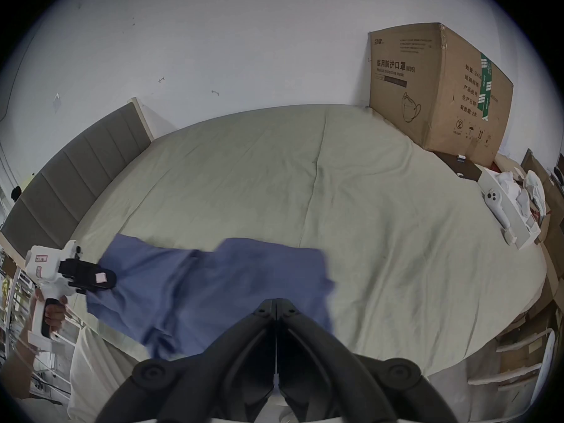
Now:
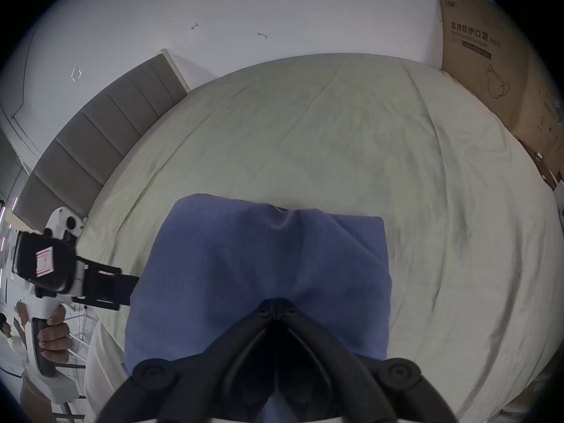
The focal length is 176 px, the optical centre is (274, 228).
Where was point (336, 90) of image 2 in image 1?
[255, 151]
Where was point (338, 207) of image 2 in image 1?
[233, 234]
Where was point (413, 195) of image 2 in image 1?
[281, 222]
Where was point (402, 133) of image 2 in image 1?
[288, 181]
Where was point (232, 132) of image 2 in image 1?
[182, 189]
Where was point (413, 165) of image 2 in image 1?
[287, 203]
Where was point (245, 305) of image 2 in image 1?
[181, 283]
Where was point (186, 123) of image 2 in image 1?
[150, 177]
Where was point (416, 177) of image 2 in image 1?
[287, 210]
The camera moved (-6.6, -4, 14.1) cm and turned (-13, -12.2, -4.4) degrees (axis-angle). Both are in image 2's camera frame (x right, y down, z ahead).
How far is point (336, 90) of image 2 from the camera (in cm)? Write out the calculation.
Match in image 1: (255, 151)
Lens distortion: too large to triangulate
Depth ≈ 28.3 cm
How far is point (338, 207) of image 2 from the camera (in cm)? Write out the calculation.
Match in image 1: (233, 234)
Lens distortion: small
With the camera's turn undone = (233, 234) rotated by (13, 12.2, 4.4) degrees = (272, 192)
Shift in x = 272 − 338 = -66 px
Pixels from centre = 272 − 274 = -2 px
Depth = (focal length × move right − pixels from centre × move ahead) / shift = (176 × (-6.6) − (-2) × 14.1) / (-66) = (-1161.6 − (-28.2)) / (-66) = -1133.4 / (-66) = 17.2 cm
